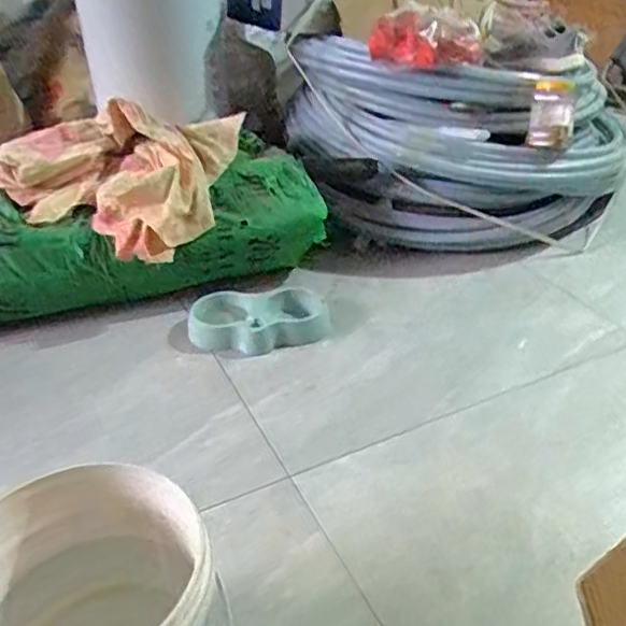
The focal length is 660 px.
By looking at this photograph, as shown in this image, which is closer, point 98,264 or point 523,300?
point 98,264

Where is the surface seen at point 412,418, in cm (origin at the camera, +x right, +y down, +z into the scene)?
(18.1, 19.3, 120.6)

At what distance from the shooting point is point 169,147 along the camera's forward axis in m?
1.523

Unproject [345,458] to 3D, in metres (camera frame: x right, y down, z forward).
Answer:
(0.056, 0.251, 1.139)

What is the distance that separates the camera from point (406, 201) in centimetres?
182.3

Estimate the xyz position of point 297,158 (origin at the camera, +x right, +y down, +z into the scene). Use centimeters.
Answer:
(-4.1, -40.3, 172.8)

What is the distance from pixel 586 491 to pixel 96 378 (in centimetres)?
92.0

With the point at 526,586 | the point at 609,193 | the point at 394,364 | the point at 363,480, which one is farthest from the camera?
the point at 609,193

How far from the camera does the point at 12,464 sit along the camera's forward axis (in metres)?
1.104

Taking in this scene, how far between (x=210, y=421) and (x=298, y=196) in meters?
0.667

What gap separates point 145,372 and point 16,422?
250 mm

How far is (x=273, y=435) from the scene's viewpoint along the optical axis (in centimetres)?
118.0

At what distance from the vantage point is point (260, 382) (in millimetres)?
1288

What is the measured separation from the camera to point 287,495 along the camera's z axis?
1069mm

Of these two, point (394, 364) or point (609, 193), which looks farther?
point (609, 193)

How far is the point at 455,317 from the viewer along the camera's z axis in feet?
5.018

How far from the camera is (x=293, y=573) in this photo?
3.122ft

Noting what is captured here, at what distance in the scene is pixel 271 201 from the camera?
62.40 inches

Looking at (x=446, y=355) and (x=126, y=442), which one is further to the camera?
(x=446, y=355)

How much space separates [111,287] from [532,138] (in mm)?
1144

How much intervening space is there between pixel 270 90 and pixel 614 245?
160.5cm

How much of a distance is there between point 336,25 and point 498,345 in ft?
4.762

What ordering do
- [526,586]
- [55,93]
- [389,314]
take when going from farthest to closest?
[55,93]
[389,314]
[526,586]
